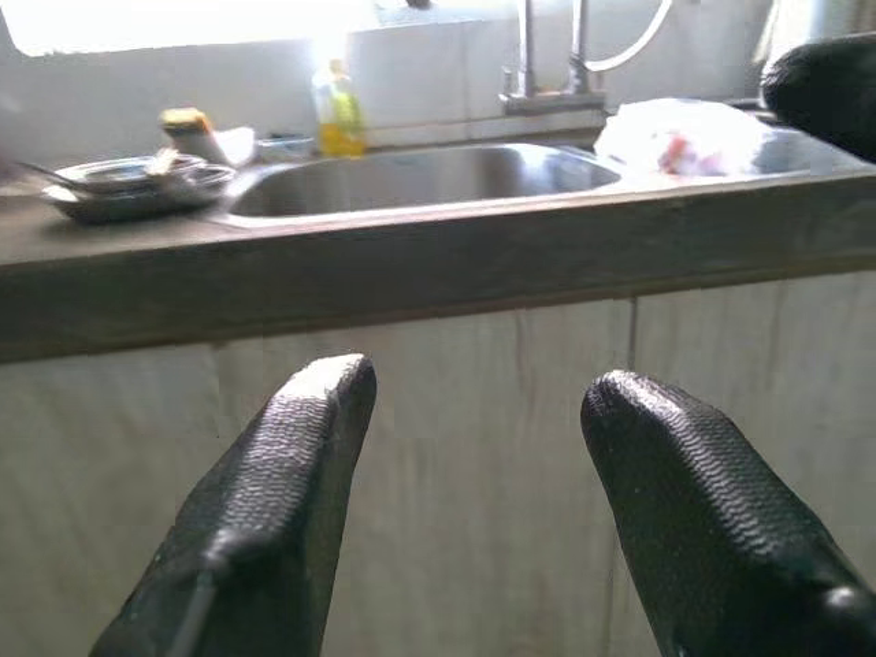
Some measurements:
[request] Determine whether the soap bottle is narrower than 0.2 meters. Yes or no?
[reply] Yes.
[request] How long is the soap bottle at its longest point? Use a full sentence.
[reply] The longest visible dimension of the soap bottle is 0.145 meters.
